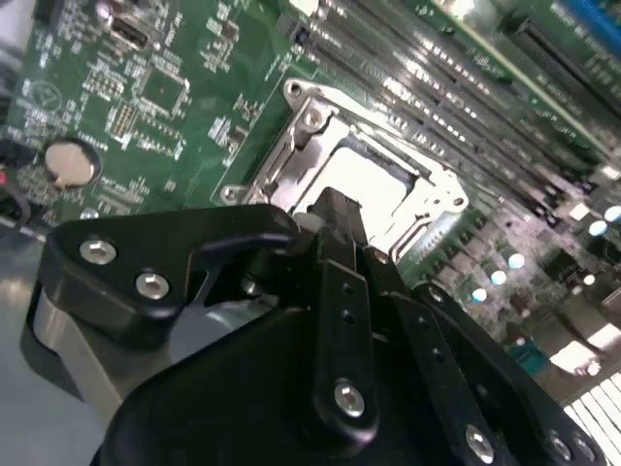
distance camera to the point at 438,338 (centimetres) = 9.0
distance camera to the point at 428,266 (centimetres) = 20.7
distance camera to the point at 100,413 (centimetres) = 6.5
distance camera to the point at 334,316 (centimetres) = 8.1
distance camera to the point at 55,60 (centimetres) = 15.3
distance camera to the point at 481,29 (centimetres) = 15.2
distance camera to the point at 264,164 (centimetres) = 17.3
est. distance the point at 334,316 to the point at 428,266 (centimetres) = 14.0
